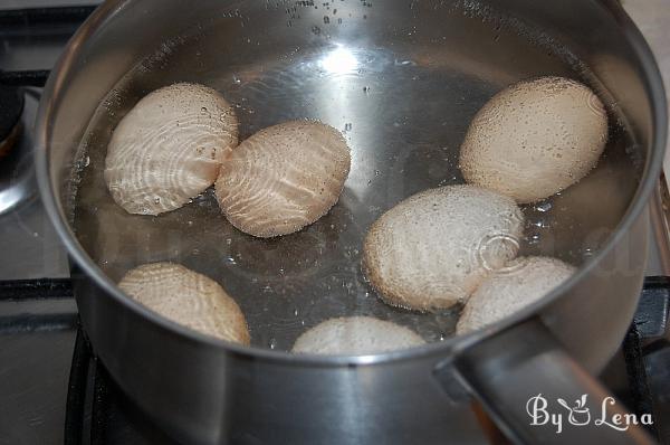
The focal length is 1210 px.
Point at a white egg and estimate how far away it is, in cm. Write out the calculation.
Location: (440, 245)
Endpoints: (367, 277), (519, 210)
Apparent span = √((519 - 367)² + (277 - 210)²) = 166 px
Real span ≈ 5.6 cm
Distance from the camera = focal length × real span / apparent span = 1210 × 5.6 / 166 = 40.8 cm
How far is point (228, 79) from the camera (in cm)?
49.0
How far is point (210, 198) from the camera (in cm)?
44.5
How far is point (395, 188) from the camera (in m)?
0.446
